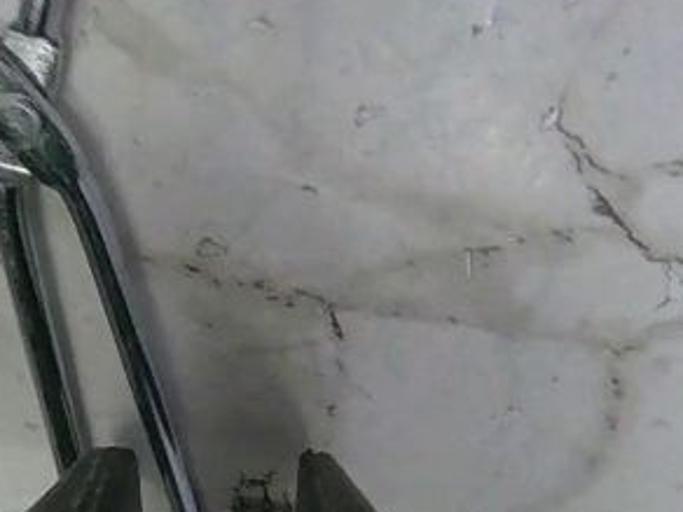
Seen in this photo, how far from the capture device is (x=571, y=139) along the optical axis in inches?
5.10

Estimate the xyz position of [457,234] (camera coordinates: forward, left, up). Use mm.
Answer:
(136, -15, 3)

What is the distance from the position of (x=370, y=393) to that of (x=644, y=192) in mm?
46

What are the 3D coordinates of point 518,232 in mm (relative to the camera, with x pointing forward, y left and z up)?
(136, -23, 3)

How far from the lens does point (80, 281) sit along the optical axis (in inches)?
5.36

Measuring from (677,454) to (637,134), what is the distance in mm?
55

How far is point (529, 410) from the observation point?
0.151 m

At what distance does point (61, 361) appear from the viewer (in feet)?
0.467

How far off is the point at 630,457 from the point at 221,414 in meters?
0.063

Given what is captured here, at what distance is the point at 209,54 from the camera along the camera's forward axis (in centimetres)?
12.2

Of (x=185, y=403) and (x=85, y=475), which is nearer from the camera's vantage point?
(x=85, y=475)

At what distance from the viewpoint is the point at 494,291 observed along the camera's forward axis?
0.461 feet

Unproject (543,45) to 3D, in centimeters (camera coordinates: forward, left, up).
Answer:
(12.3, -2.3, 2.4)

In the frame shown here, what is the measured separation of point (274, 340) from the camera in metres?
0.143

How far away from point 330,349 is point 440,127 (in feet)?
0.117

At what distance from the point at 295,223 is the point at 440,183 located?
1.9cm

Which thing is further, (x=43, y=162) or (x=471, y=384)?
(x=471, y=384)

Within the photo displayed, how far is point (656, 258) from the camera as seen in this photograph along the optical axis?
0.139m

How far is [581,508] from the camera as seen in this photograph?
0.162 m

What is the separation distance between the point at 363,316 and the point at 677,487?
5.9 centimetres

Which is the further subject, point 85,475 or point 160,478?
point 160,478
